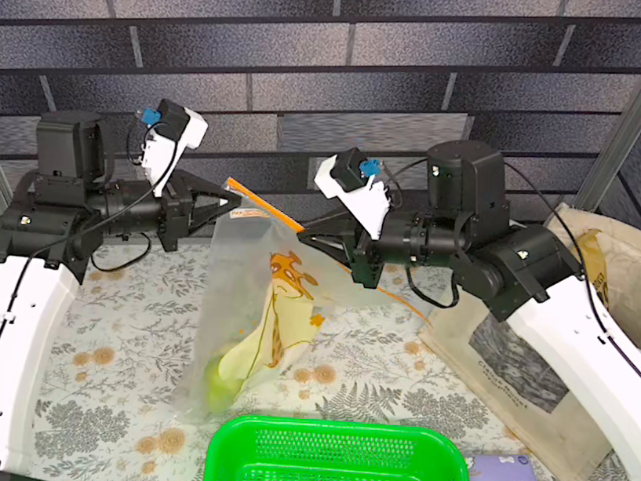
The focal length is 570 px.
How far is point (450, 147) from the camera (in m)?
0.551
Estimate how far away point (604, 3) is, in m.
0.896
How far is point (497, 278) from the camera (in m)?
0.503
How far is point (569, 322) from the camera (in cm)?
47.8
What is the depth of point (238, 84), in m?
0.998
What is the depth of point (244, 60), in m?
0.963
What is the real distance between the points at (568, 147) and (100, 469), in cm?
103.6
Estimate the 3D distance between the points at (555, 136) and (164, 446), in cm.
91.4
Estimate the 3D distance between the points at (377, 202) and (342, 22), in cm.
48.5
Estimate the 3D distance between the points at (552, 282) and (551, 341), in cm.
5.1
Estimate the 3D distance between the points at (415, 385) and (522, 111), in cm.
53.9
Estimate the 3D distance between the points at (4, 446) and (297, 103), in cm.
78.8
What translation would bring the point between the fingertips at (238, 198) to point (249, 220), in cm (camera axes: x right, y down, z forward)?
1.3, 2.4, 1.5
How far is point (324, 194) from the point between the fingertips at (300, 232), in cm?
10.1
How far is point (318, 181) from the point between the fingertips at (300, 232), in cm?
11.0
